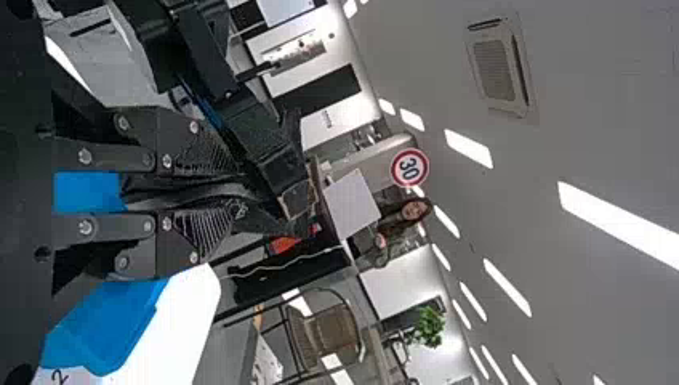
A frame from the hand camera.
Is the surface at (284, 175) nearer than 0.3 ft to the camera or not? Answer yes or no.
no
What's the distance from my viewpoint to the surface at (569, 74) in feet? Use a full sentence.
In this image, the depth of the surface at (569, 74) is roughly 7 ft.
Tell me the depth offset from the surface at (157, 360) to the surface at (343, 116). Answer in feet. Use a full sentence.
Along the viewing axis, the surface at (343, 116) lies beyond the surface at (157, 360) by 24 ft.
In three-dimensional space, how far apart are the surface at (313, 137) and the surface at (343, 116) in feet? Use a full sentence.
distance from the surface at (313, 137) to the surface at (343, 116) is roughly 3 ft
How much distance separates the camera from the surface at (313, 137) in feet? Use a full sentence.
The depth of the surface at (313, 137) is 26 ft.
